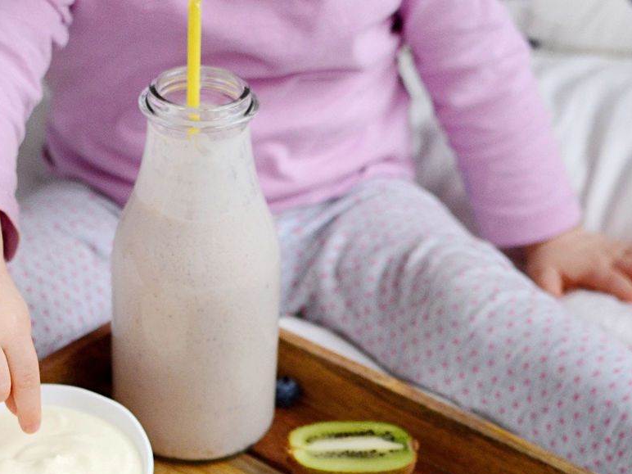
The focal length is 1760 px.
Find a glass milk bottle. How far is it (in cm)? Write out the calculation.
Position in the image: (196, 277)
Edges: (196, 459), (205, 66)
Apparent size = √((205 − 196)² + (459 − 66)²) = 393 px
True size ≈ 18.5 cm
Distance from the camera = focal length × true size / apparent size = 1760 × 18.5 / 393 = 82.8 cm
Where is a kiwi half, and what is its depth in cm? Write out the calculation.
Position in the image: (351, 458)
Edges: (286, 456), (416, 459)
Apparent size = √((416 − 286)² + (459 − 456)²) = 130 px
True size ≈ 6.3 cm
Distance from the camera = focal length × true size / apparent size = 1760 × 6.3 / 130 = 85.3 cm
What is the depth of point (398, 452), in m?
0.856
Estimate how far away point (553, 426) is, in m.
0.929
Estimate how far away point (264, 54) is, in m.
0.993
